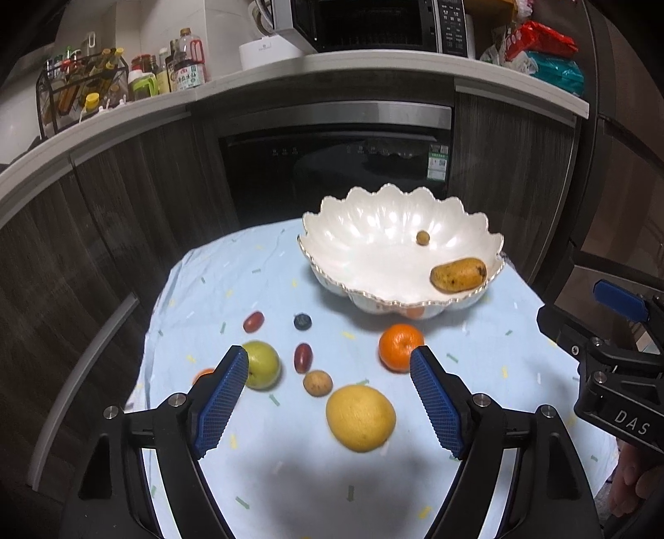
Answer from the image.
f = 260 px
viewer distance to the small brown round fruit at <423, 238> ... 15.3 in
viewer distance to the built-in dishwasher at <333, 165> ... 21.9 in
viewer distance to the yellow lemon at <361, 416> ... 6.7 in
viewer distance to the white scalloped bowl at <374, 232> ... 16.5 in
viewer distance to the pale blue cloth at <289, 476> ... 6.8 in
